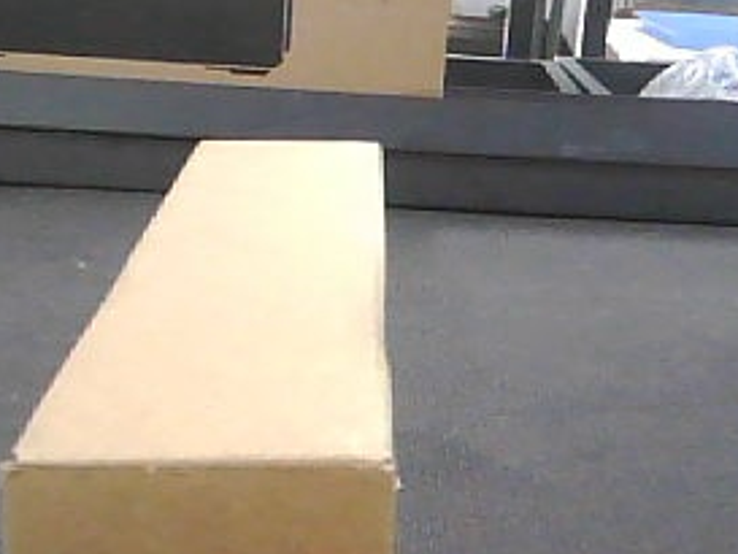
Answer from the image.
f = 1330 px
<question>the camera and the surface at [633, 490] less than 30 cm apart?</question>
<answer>no</answer>
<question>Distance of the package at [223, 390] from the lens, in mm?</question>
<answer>208 mm</answer>
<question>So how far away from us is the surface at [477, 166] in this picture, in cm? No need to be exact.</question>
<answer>91 cm</answer>
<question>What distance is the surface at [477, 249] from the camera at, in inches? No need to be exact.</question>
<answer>33 in</answer>
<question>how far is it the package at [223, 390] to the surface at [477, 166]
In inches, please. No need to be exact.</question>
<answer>28 in</answer>
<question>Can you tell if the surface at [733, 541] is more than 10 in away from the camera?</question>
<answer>yes</answer>
